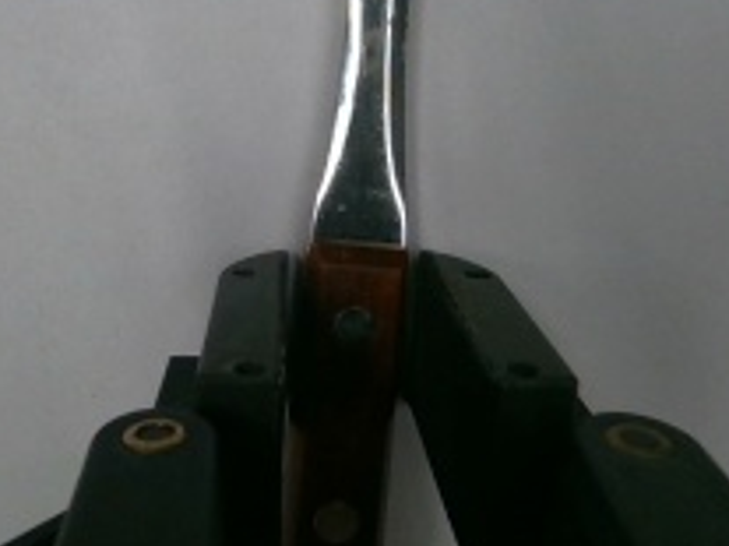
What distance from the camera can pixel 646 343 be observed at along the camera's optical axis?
4.52 inches

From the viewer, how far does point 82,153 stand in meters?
0.10

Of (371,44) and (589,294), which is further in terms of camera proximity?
(589,294)

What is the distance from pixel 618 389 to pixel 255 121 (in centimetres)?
6.4

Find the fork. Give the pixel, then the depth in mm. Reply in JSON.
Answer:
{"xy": [371, 82], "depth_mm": 89}

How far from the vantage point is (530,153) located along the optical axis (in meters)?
0.11

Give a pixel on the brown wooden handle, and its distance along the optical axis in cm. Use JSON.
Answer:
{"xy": [343, 417], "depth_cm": 8.5}

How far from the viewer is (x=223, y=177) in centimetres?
10.2

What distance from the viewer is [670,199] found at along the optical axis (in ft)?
0.36

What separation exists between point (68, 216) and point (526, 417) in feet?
0.22

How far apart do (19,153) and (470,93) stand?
2.40 inches

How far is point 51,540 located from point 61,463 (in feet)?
0.16

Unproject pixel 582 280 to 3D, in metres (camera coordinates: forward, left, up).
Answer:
(0.112, -0.030, -0.001)

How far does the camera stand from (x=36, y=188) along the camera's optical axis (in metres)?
0.10

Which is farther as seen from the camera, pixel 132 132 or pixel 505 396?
pixel 132 132

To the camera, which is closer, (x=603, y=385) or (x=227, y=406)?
(x=227, y=406)

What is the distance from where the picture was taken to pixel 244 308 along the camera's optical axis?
0.255 ft

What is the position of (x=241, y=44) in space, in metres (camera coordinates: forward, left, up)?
(0.099, 0.016, 0.030)

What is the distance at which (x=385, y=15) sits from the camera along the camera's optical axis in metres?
0.09
